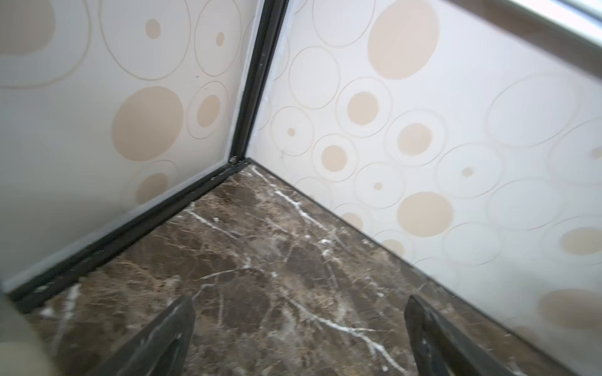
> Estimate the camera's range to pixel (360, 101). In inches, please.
Looks like 15.9 inches.
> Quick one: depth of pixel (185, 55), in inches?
11.1 inches.
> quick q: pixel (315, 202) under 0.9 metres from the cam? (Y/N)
Y.
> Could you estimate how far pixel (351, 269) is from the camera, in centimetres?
I'd say 38.5 centimetres.
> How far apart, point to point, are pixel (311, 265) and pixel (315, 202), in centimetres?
I get 18.4 centimetres.
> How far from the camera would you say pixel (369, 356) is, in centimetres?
It's roughly 28.7 centimetres from the lens.
